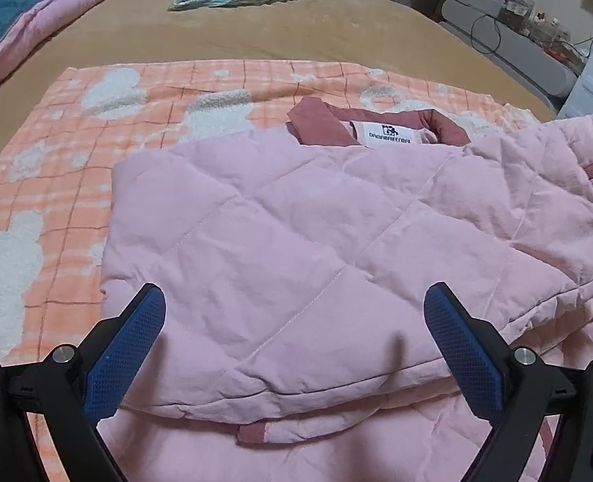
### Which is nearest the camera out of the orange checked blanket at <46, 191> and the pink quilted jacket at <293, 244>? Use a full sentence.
From the camera's viewpoint, the closer of the orange checked blanket at <46, 191> and the pink quilted jacket at <293, 244> is the pink quilted jacket.

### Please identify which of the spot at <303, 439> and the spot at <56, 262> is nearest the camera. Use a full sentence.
Of the spot at <303, 439> and the spot at <56, 262>, the shallower in depth is the spot at <303, 439>.

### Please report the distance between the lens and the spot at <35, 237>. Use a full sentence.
The camera is separated from the spot at <35, 237> by 221 mm.

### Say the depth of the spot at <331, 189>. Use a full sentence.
The distance from the camera to the spot at <331, 189> is 199 mm.

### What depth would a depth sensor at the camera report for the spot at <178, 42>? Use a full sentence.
Seen from the camera, the spot at <178, 42> lies at a depth of 495 mm.

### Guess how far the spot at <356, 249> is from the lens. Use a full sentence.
Seen from the camera, the spot at <356, 249> lies at a depth of 175 mm.

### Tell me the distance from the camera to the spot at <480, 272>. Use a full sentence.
The distance between the lens and the spot at <480, 272> is 164 mm.

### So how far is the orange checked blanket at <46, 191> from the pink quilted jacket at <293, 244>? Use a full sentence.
distance from the orange checked blanket at <46, 191> to the pink quilted jacket at <293, 244> is roughly 264 mm

